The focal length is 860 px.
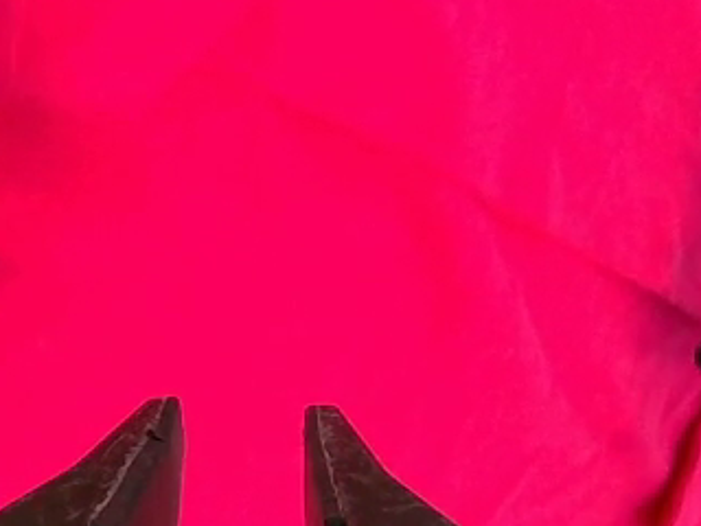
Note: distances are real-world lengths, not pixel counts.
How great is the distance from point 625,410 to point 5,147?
28.5cm

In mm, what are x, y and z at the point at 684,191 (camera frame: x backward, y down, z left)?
(-332, -26, -123)

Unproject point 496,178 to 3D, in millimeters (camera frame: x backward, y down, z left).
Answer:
(-254, -24, -41)

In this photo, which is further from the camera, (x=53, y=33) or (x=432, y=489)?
(x=432, y=489)

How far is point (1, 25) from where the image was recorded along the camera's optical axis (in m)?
0.128

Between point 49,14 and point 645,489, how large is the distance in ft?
1.191

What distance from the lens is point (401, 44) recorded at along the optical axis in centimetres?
21.1

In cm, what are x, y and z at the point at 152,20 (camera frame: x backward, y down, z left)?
(-14.3, -4.0, 3.3)

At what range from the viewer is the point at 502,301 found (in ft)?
0.914

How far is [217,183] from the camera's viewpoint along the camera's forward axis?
0.195m

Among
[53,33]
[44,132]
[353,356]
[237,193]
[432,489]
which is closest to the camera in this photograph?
[53,33]

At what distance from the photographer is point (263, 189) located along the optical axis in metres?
0.204

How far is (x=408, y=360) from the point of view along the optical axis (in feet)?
0.855

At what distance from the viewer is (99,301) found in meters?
0.186

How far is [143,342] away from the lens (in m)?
0.197

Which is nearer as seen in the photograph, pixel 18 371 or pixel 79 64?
pixel 79 64

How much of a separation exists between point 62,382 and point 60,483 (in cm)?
9.1

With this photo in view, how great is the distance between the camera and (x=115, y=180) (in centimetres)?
17.8

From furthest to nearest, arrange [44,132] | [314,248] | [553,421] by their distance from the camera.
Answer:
[553,421] > [314,248] > [44,132]

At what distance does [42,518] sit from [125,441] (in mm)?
29

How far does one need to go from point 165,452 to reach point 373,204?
0.387 ft

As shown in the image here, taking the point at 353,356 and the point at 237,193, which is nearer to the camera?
the point at 237,193

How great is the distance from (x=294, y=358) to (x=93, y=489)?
0.134 m
